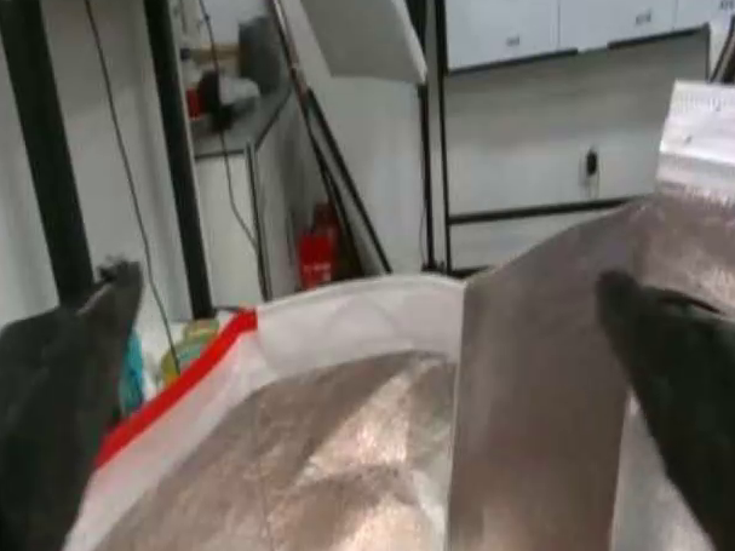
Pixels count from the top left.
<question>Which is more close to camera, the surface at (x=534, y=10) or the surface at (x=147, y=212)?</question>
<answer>the surface at (x=147, y=212)</answer>
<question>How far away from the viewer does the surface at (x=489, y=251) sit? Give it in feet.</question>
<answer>~9.6 feet</answer>
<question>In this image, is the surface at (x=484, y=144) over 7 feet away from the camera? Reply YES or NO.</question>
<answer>YES</answer>
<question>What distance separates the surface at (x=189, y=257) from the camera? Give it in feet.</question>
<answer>~4.4 feet</answer>
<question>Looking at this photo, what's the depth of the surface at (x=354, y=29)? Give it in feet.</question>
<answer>~5.5 feet</answer>
